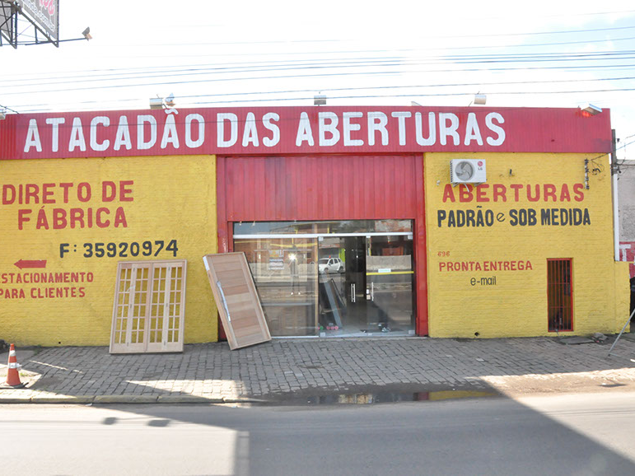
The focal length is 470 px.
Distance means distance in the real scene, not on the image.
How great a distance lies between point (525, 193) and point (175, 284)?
857 cm

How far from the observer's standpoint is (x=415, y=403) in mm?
6894

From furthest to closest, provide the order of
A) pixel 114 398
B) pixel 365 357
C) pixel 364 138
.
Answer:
1. pixel 364 138
2. pixel 365 357
3. pixel 114 398

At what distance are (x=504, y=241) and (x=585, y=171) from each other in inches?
106

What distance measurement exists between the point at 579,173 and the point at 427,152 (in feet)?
12.6

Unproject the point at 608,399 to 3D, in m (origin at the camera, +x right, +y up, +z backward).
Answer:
(4.18, -2.33, -6.94)

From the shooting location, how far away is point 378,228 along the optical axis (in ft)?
37.7

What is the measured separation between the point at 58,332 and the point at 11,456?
638 centimetres

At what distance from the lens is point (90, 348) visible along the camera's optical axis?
1045 cm

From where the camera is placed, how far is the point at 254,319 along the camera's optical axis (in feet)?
34.9

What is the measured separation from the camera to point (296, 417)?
6.27 metres

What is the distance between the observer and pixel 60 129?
35.6 ft

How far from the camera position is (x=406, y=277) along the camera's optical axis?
11.6m

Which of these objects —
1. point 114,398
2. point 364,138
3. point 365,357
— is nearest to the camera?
point 114,398

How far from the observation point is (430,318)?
1130 centimetres

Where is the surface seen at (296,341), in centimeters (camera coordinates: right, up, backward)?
(-50, -241, -1101)

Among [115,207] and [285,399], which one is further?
[115,207]

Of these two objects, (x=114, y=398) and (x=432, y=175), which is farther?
(x=432, y=175)

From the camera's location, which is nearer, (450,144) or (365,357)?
(365,357)

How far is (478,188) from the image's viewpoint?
1152 centimetres

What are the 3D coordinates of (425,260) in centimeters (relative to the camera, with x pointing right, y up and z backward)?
(258, -54, -1142)

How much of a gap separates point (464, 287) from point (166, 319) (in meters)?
6.89

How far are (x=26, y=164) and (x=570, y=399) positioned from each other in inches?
466
